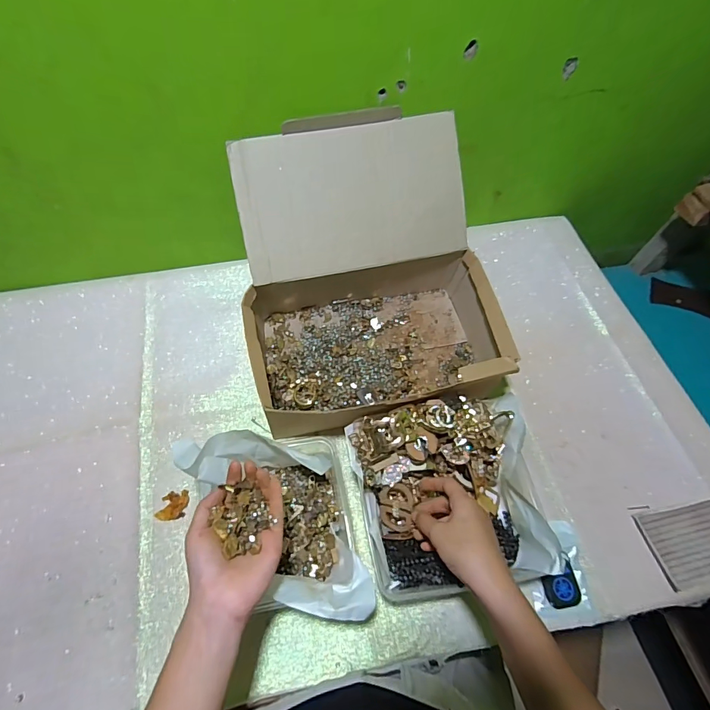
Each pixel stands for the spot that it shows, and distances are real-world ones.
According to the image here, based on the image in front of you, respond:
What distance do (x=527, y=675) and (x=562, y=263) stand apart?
1.945 feet

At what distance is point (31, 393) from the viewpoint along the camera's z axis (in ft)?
1.83

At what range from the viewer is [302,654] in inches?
17.57

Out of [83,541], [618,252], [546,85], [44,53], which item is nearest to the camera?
[44,53]

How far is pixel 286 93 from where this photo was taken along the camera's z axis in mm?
494

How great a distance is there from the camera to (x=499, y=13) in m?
0.46

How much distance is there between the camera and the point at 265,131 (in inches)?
20.72

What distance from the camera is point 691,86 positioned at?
617 millimetres

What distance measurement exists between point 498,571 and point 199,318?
0.52 meters

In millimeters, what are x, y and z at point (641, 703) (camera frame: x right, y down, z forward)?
(659, 802, 1016)

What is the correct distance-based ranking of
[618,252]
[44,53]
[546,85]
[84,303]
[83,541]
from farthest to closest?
[618,252] → [84,303] → [546,85] → [83,541] → [44,53]

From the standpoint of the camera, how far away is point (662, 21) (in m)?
0.50

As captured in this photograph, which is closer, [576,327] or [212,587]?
[212,587]

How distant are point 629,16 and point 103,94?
2.097 ft

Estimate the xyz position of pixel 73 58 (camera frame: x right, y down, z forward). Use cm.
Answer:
(-31.0, -32.7, 41.2)

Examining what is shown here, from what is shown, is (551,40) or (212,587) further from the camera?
(551,40)

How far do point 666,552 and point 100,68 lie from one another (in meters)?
0.86

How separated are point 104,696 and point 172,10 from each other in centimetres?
72.7

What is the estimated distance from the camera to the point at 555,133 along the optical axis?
622 millimetres

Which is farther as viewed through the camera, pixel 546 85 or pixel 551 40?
pixel 546 85

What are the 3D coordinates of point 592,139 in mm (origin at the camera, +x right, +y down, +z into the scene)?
(369, -339, 642)

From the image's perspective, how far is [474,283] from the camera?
1.945 feet

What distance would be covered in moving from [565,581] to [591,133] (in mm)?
627
